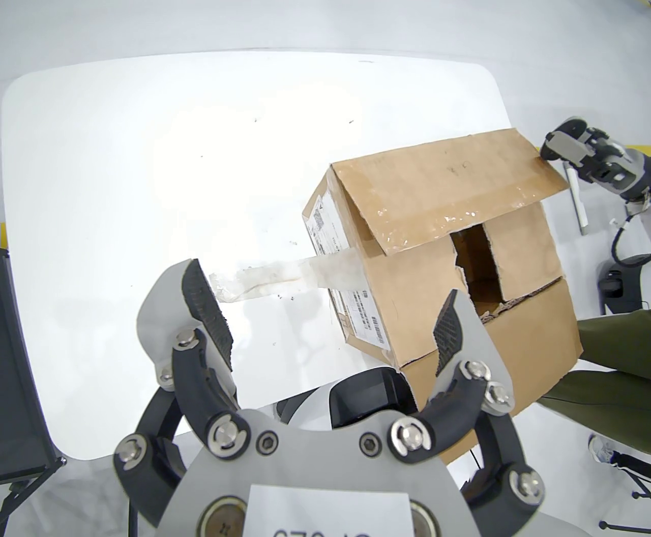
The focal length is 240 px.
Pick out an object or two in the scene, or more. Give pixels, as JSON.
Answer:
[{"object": "clear tape strip", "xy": [274, 274]}]

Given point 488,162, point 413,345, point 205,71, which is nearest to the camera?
point 413,345

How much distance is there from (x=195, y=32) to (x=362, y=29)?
0.83 meters

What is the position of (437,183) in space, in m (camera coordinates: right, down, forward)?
(0.142, -0.104, 0.280)

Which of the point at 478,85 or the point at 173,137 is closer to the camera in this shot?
the point at 173,137

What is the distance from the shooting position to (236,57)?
407 millimetres

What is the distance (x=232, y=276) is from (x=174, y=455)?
0.32 meters

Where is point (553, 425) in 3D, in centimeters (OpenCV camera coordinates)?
(148.7, 95.5, 138.3)

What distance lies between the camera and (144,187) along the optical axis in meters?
0.36

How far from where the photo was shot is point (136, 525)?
0.62 metres

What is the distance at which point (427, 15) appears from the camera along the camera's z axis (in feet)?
4.34

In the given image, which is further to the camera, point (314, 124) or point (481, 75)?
point (481, 75)

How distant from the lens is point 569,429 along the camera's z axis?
141.6cm

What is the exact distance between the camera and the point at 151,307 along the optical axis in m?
0.09

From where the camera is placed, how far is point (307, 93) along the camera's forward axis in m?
0.44

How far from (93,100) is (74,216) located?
18.6 cm

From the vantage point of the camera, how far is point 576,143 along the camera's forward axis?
269 millimetres

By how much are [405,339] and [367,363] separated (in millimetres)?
175
